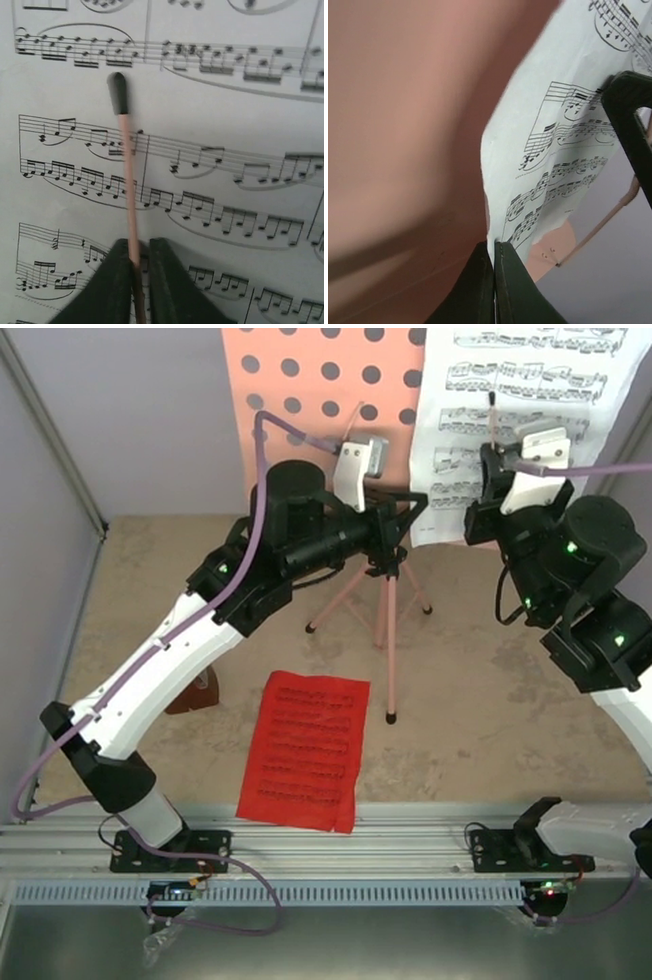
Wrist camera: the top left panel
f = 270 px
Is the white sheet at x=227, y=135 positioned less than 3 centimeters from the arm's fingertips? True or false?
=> false
